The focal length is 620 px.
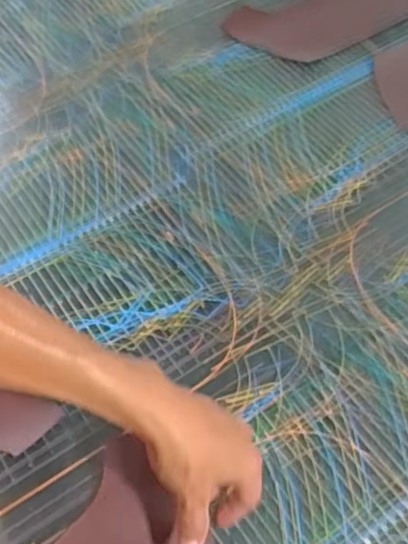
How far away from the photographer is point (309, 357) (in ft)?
1.962

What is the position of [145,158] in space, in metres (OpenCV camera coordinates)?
(-0.069, -0.134, 0.715)

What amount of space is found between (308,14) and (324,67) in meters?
0.112

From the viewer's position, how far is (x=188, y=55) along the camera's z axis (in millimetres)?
809

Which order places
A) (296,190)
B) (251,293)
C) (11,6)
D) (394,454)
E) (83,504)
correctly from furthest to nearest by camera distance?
1. (11,6)
2. (296,190)
3. (251,293)
4. (394,454)
5. (83,504)

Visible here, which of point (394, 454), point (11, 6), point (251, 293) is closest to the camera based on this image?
point (394, 454)

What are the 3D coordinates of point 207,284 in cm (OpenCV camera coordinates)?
(0.2, 1.2, 63.1)

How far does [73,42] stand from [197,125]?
0.722 feet

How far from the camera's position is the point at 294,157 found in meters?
0.729

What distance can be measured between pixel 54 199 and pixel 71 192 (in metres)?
0.021

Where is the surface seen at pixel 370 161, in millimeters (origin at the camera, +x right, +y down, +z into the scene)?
(189, -127, 731)

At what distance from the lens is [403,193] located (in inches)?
28.05

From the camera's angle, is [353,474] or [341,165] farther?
[341,165]

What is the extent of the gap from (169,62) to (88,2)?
0.166 metres

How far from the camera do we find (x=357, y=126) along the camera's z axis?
76.0 cm

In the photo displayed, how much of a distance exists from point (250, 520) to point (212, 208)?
1.056 ft

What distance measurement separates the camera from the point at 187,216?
67.1cm

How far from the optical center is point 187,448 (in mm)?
412

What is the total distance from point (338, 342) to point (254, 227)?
15.2cm

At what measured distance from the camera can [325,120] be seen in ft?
2.506

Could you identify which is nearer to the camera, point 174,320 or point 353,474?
point 353,474

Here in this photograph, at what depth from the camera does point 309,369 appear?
592 mm

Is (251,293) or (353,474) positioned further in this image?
(251,293)
